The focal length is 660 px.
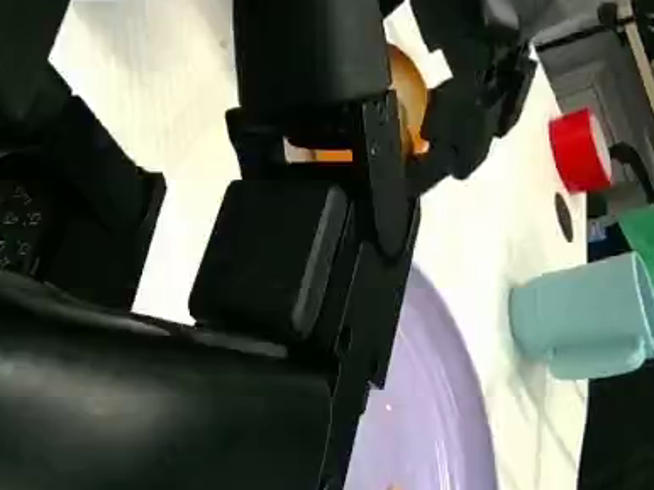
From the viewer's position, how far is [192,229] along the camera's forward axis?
0.242 m

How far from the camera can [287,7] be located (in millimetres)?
99

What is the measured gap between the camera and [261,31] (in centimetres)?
10.2

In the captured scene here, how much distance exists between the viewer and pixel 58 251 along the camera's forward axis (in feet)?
0.311

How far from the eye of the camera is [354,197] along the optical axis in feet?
0.337

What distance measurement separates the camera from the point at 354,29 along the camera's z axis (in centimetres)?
10.0

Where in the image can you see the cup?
(588, 316)

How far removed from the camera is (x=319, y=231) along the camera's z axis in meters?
0.096
